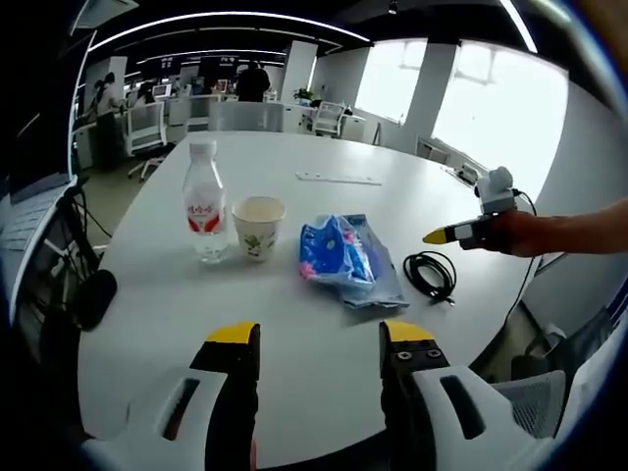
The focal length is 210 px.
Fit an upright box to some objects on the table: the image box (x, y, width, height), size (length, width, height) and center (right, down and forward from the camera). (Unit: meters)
blue plastic package: [299, 216, 77, 74]; [0.161, 0.108, 0.049]; [0.032, 0.019, 0.327] m

